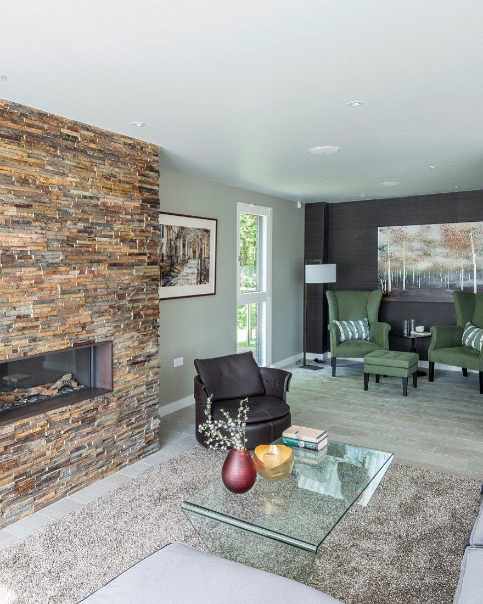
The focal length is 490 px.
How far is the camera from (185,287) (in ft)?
16.9

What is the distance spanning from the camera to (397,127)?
3.42 m

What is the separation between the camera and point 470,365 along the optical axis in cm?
567

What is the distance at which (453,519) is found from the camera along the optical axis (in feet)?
9.65

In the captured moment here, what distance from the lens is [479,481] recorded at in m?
3.44

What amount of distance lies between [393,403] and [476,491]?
2.14 m

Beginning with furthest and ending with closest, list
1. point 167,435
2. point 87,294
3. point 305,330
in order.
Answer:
point 305,330 → point 167,435 → point 87,294

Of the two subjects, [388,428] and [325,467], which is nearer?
[325,467]

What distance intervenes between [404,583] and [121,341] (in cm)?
238

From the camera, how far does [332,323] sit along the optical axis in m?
6.68

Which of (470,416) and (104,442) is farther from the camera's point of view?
(470,416)

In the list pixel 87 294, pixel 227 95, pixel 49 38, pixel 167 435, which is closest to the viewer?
pixel 49 38

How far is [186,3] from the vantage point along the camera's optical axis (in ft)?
5.95

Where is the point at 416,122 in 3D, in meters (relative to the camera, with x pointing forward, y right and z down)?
(3.33, 1.20, -1.23)

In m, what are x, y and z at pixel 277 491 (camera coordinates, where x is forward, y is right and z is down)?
(2.56, 0.19, 1.00)

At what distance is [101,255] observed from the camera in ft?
11.3

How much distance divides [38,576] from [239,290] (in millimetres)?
4186

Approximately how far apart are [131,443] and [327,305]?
4.63 m

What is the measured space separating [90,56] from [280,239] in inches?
196

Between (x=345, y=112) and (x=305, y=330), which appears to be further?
(x=305, y=330)

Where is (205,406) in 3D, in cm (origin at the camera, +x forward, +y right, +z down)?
(392, -29, 84)

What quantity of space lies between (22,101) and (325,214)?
539cm

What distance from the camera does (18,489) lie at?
9.60 feet
